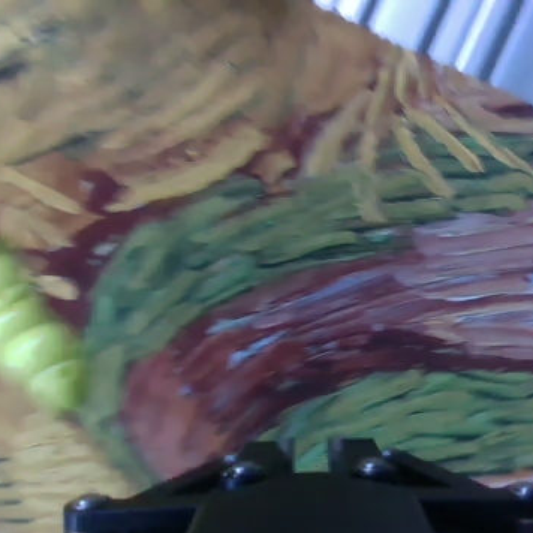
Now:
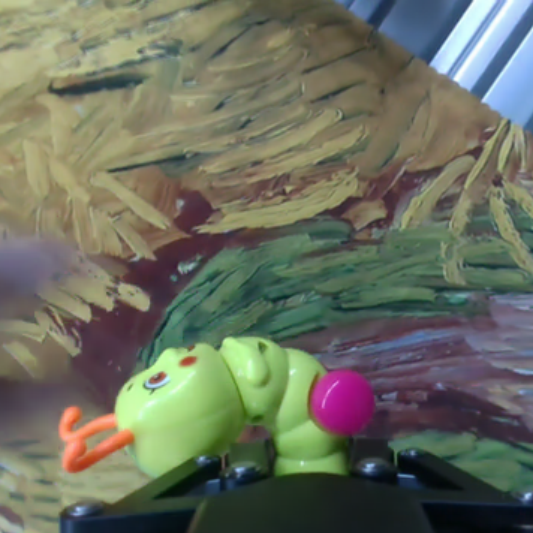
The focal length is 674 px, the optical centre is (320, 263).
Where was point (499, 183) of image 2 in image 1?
[401, 112]
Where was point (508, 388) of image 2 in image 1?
[445, 318]
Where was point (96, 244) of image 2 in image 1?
[10, 241]
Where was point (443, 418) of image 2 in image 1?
[386, 358]
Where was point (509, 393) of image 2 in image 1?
[447, 322]
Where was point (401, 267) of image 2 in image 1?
[319, 213]
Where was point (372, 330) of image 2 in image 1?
[299, 282]
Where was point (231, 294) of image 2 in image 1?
[154, 269]
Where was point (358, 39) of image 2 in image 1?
out of view
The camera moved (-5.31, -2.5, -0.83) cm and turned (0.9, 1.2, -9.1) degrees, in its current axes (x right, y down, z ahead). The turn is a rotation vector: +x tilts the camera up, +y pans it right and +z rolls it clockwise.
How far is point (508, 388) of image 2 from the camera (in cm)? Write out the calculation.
In image 1: (445, 318)
Lens distortion: small
Corrected for the turn = (445, 318) rotated by (-0.9, -1.2, 9.1) degrees = (420, 346)
Parallax in x = 420 - 508 = -88 px
Pixels from centre = 420 - 320 = 100 px
Depth = (focal length · move right - pixels from centre · move ahead) / parallax = (674 · (-5.31) - 100 · (-0.83)) / (-88) = (-3578.94 - (-83)) / (-88) = -3495.94 / (-88) = 39.7 cm
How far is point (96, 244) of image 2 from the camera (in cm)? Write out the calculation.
In image 1: (10, 241)
Lens distortion: small
Corrected for the turn = (10, 241) rotated by (-0.9, -1.2, 9.1) degrees = (0, 201)
Parallax in x = 0 - 96 = -96 px
Pixels from centre = 0 - 320 = -320 px
Depth = (focal length · move right - pixels from centre · move ahead) / parallax = (674 · (-5.31) - (-320) · (-0.83)) / (-96) = (-3578.94 - 265.6) / (-96) = -3844.54 / (-96) = 40.0 cm
